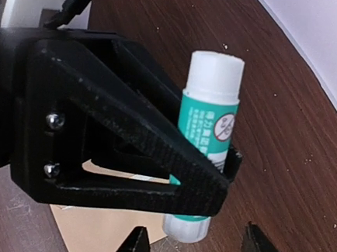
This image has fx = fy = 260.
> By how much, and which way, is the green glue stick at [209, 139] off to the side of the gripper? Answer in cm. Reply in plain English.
The horizontal offset in the image from the tool tip to the green glue stick at [209, 139] is 0.4 centimetres to the right.
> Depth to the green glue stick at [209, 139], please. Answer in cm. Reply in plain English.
The estimated depth of the green glue stick at [209, 139] from the camera is 8.6 centimetres.
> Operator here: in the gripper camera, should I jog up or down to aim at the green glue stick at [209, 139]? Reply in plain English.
Pointing the TCP at the green glue stick at [209, 139] means moving it in the image up.
